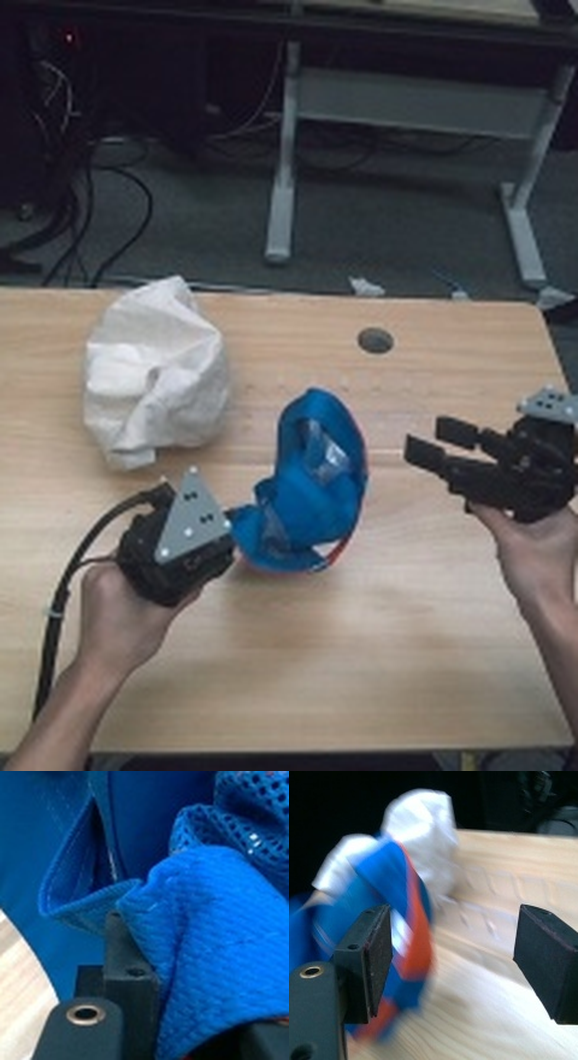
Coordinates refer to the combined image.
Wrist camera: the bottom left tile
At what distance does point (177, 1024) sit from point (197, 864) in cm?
3.0

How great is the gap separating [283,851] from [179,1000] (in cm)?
3.6

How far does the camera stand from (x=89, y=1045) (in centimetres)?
6.4

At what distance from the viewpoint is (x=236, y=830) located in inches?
3.81

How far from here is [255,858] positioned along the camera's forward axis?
0.310 feet

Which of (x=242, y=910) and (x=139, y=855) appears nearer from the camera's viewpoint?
(x=242, y=910)

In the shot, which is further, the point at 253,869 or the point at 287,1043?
the point at 253,869

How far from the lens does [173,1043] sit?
7.8 cm

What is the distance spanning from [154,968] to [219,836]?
0.03 m

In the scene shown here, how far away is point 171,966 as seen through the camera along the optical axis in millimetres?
85

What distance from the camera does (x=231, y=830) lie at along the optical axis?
9.7cm

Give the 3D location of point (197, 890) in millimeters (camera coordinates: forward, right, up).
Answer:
(87, 10, 5)

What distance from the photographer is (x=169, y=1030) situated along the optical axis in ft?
0.26

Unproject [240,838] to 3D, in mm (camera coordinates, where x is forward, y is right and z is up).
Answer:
(96, 19, 15)

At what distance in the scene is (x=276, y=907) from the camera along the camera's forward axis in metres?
0.09
